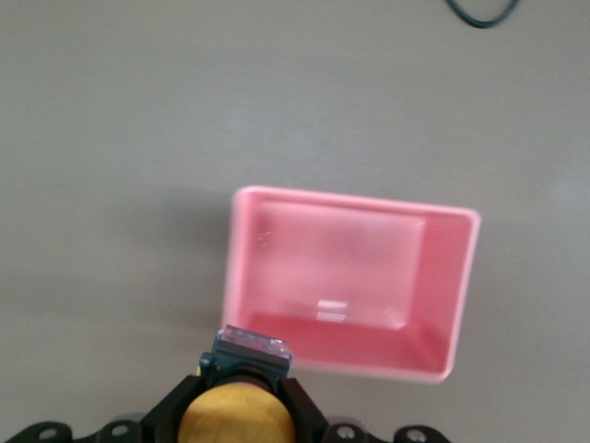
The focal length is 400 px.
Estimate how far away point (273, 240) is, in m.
0.31
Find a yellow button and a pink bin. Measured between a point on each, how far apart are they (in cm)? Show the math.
Yellow button: pixel (237, 434), depth ≈ 12.6 cm
Pink bin: pixel (349, 278), depth ≈ 31.2 cm
Offset across the image ≈ 8.0 cm
Depth offset = 31.2 - 12.6 = 18.6 cm
Straight-line distance = √(offset across the image² + depth offset²) = √(8.0² + 18.6²) = 20.2 cm
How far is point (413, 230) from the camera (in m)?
0.30
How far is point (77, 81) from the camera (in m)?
0.29
